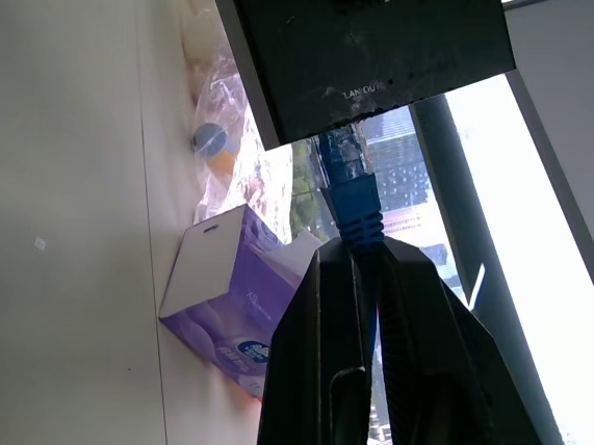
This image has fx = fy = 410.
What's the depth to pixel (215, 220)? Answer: Roughly 0.285 m.
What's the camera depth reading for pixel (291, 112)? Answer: Roughly 0.069 m.
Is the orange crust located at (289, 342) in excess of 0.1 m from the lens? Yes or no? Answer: This image doesn't seem to have an orange crust in it.
